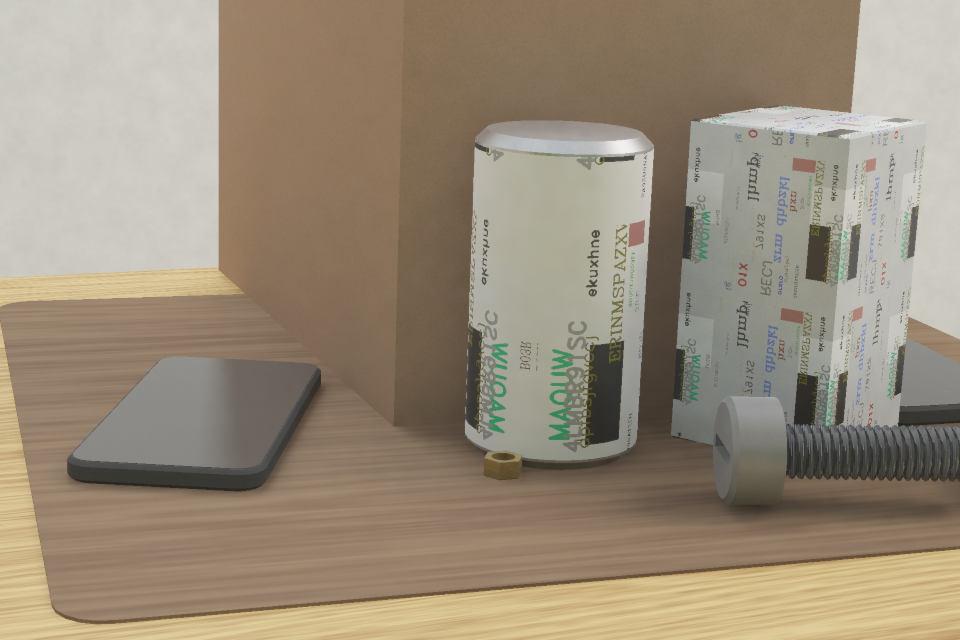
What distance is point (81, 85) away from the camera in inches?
155.85

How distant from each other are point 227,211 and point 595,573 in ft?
1.457

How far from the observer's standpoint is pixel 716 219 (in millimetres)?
660

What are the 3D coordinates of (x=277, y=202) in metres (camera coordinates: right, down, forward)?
(-0.097, -0.056, 0.835)

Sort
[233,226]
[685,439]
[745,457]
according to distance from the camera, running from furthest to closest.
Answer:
[233,226] > [685,439] > [745,457]

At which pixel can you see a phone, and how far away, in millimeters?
(199, 425), 654 millimeters

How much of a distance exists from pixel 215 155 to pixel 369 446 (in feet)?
11.222

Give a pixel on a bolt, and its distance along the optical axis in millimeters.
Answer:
(784, 450), 594 millimeters

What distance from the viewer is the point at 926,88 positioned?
4.044 meters

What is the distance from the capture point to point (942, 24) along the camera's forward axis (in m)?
4.011

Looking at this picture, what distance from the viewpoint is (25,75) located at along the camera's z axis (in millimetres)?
3948

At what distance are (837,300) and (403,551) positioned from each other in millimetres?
192

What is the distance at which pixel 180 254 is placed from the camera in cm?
406.1

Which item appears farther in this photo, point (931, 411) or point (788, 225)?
point (931, 411)

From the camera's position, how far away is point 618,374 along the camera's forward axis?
0.641 metres

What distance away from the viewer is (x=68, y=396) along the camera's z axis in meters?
0.714

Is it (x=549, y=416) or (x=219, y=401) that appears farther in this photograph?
(x=219, y=401)

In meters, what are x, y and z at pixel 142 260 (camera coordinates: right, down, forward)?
(-0.786, -0.139, 4.060)

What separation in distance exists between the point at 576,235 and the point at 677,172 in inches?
4.14
